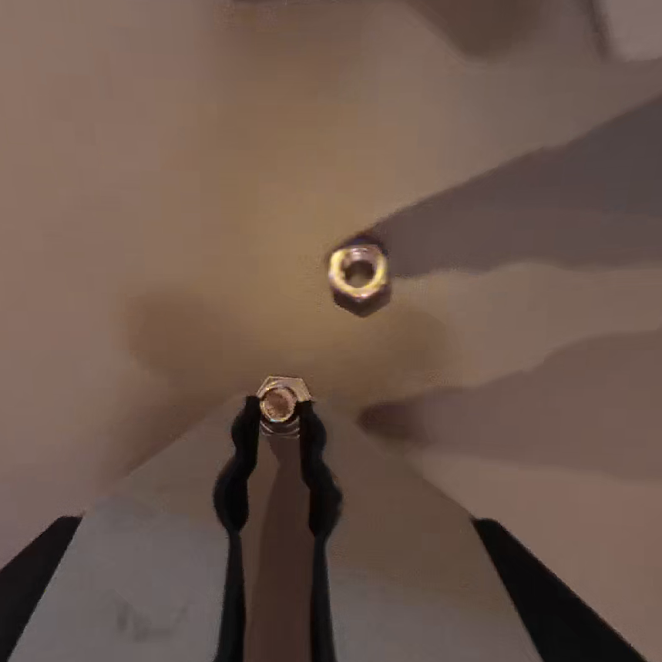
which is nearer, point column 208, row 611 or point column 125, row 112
point column 208, row 611
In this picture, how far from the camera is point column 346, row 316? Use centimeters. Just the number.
18.9
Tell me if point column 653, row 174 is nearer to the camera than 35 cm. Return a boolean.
True
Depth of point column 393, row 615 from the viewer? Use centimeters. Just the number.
7.4
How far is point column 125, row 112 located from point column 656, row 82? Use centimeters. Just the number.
15.6
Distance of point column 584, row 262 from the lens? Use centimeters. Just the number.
18.7
